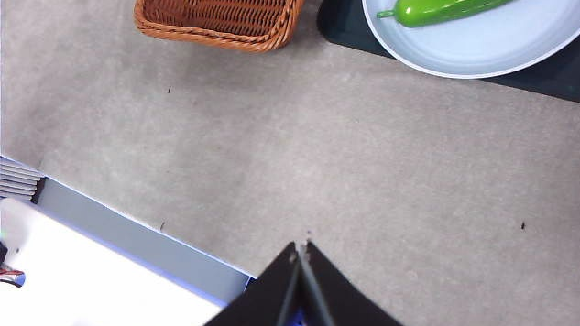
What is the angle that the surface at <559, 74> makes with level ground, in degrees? 3°.
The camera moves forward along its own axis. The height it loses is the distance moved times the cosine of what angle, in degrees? 26°.
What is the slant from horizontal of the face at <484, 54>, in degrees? 6°.
